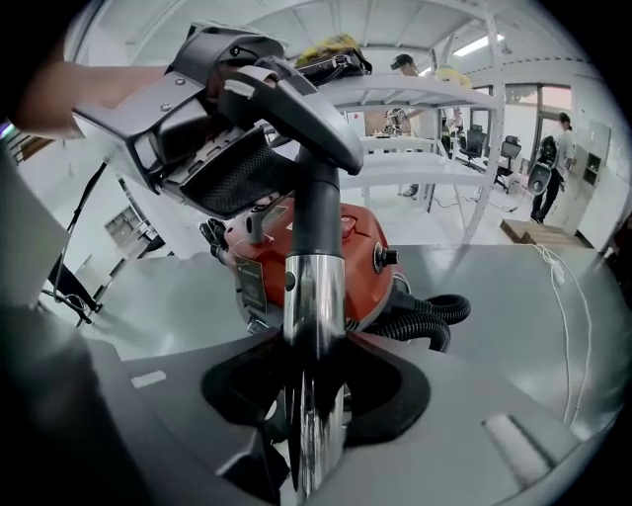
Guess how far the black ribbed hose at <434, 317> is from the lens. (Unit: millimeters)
196 mm.

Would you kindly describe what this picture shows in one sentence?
A wide-angle view from a gripper shows a shiny metal tube with a black upper section in front of a red machine with a black ribbed hose, in a bright white room with shelving and people in the background.

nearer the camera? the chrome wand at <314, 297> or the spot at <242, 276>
The chrome wand at <314, 297>.

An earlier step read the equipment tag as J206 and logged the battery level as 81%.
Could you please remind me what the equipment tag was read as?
The equipment tag was read as J206.

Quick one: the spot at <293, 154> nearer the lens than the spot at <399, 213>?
Yes.

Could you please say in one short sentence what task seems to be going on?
The gripper seems to be handling the metal tube of what looks like a vacuum cleaner.

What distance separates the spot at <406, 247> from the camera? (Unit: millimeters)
716 mm.

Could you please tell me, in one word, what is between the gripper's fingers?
Tube

